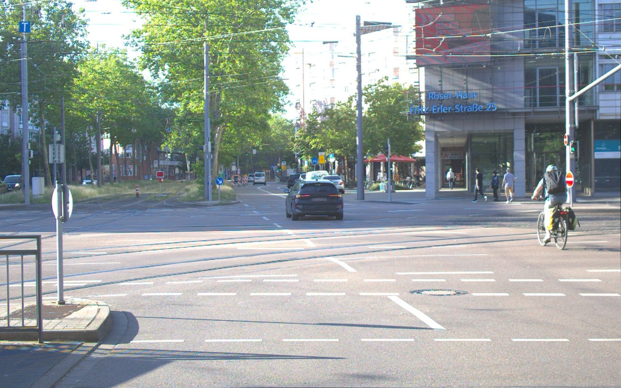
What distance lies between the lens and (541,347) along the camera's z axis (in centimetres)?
991

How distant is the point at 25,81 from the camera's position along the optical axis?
69.8 meters

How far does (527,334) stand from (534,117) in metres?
53.0

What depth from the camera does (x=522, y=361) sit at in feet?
30.1

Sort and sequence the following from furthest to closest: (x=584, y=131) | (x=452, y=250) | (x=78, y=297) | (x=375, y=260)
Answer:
(x=584, y=131) → (x=452, y=250) → (x=375, y=260) → (x=78, y=297)

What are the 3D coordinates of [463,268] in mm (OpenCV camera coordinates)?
(2516, 1260, 18025)

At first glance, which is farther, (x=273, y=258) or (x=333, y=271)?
(x=273, y=258)

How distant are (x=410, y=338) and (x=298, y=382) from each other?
8.11ft

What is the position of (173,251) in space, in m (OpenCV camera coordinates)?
(-2.74, 1.23, 22.47)

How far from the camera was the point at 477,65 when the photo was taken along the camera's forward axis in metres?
62.8

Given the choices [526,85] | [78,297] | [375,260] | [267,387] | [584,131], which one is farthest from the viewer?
[526,85]

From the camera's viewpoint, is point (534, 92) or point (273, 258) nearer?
point (273, 258)

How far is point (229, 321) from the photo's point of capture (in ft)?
38.5

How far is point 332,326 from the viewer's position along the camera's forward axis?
1139cm

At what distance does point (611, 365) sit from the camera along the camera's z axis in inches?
354

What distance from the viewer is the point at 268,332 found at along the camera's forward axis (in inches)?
427

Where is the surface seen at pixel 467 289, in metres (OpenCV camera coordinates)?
(2.16, 1.33, 15.00)

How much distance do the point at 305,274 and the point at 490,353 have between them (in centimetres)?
776

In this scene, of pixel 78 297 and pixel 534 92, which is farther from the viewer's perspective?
pixel 534 92

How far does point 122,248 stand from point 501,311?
12917 millimetres

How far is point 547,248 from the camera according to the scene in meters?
22.0

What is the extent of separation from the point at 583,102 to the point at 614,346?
49.6m

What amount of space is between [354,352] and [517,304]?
4.23m
